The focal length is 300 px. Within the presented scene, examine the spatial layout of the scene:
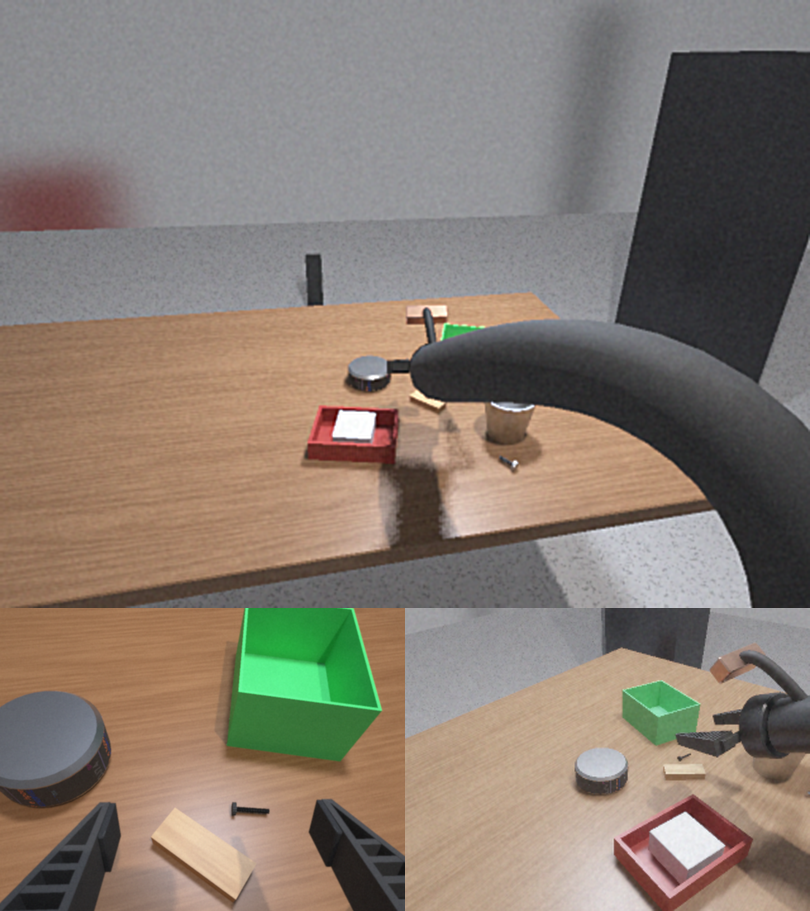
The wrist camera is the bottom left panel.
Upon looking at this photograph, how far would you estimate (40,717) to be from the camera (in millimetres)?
210

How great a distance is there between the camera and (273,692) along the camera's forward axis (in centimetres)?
28.4

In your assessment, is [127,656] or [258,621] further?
[127,656]

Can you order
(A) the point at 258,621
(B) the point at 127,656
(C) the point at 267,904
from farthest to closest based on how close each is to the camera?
1. (B) the point at 127,656
2. (A) the point at 258,621
3. (C) the point at 267,904

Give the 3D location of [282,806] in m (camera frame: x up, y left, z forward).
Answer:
(-0.035, -0.060, 0.222)

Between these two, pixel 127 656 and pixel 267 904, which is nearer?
pixel 267 904

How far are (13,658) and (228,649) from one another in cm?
21.5

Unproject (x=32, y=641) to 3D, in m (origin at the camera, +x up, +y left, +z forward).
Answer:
(0.122, 0.175, 0.309)

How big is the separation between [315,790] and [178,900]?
130 millimetres

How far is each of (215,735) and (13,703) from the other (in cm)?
15.4

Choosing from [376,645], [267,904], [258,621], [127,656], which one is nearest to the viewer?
[267,904]

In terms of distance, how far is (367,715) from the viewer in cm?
20.1

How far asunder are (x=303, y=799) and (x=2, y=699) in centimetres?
26.9

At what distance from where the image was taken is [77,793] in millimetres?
208

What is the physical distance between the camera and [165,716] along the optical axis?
10.38 inches

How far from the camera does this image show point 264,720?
0.714ft

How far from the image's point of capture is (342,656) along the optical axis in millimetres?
270

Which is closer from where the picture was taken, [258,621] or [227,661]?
[258,621]

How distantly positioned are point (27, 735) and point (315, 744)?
0.209 meters

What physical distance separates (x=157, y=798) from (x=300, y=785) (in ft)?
0.363

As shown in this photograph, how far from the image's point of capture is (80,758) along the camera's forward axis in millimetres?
194

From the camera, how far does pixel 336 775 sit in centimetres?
24.0

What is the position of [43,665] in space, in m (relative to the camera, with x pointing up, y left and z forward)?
(0.092, 0.154, 0.290)
